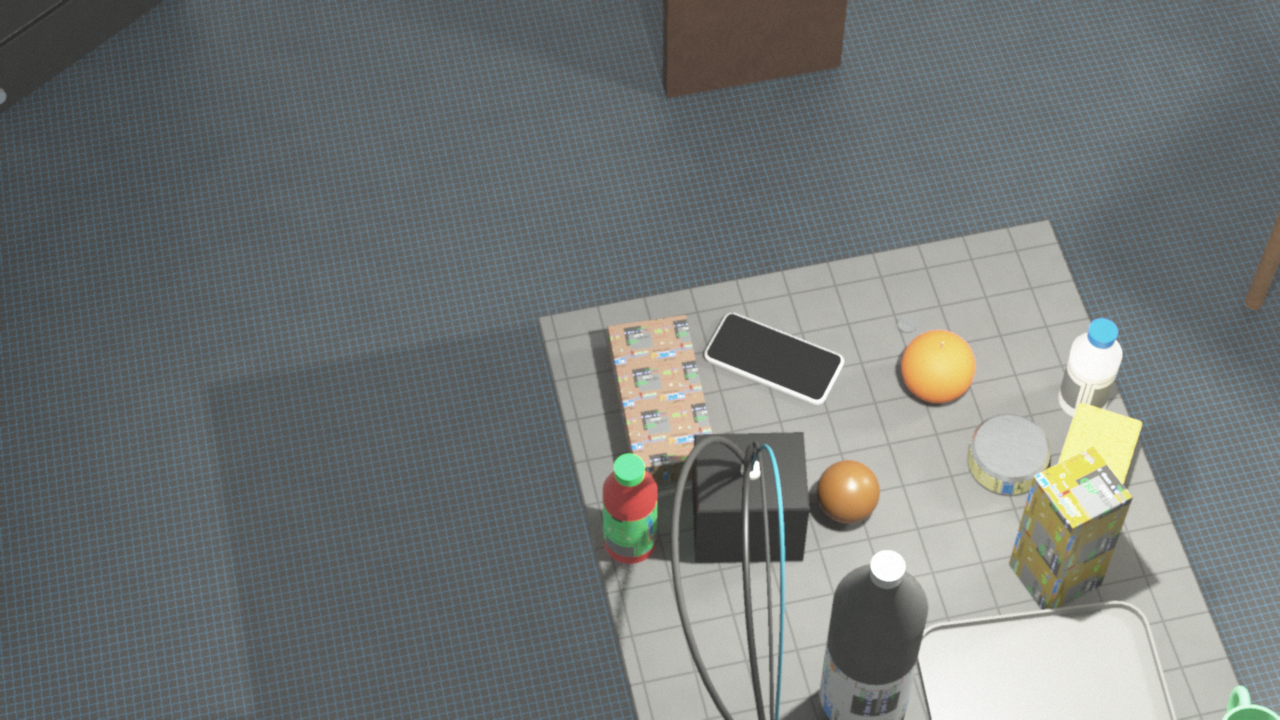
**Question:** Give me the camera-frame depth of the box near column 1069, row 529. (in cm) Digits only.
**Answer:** 219

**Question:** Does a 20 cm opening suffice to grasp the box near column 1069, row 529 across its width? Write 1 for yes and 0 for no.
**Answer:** 1

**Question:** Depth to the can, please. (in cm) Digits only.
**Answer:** 240

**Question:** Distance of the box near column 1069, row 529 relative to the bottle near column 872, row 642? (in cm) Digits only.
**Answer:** 26

